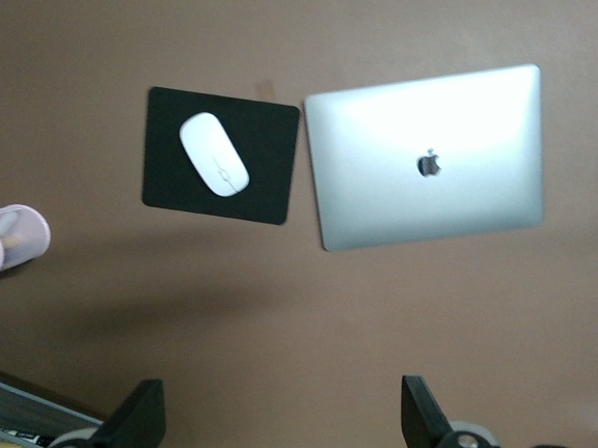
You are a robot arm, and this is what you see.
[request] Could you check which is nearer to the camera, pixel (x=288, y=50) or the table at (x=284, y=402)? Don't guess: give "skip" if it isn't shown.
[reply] Pixel (x=288, y=50).
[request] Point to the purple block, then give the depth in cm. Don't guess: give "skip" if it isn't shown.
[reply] skip
